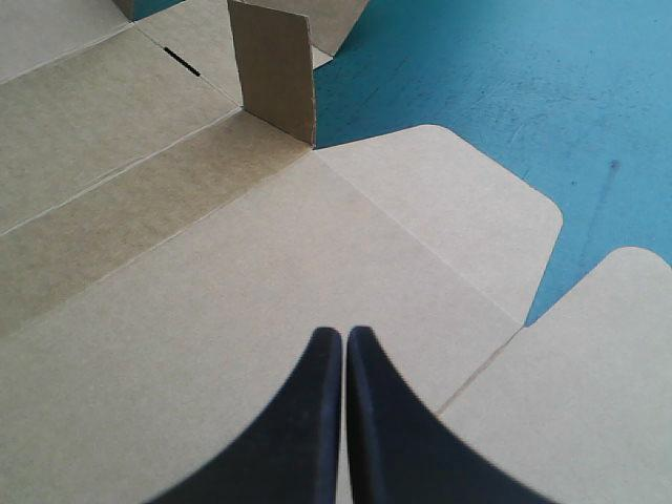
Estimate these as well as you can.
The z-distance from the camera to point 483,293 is 30.9 centimetres.
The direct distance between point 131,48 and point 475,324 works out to 38.7 centimetres.
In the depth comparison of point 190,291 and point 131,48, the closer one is point 190,291.
